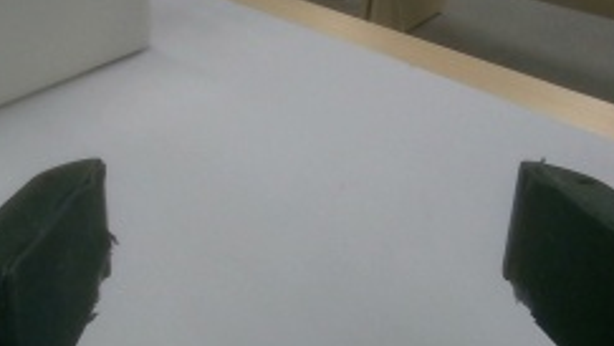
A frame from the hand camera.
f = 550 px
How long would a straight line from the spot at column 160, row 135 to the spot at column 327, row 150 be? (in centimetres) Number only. 11.0
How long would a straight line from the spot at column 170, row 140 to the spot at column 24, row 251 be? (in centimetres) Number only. 29.6
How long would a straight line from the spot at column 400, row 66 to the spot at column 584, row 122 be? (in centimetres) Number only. 14.4
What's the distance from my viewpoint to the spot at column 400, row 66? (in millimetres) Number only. 453
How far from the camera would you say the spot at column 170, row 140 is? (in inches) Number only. 13.9
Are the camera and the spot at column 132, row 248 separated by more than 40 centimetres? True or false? False
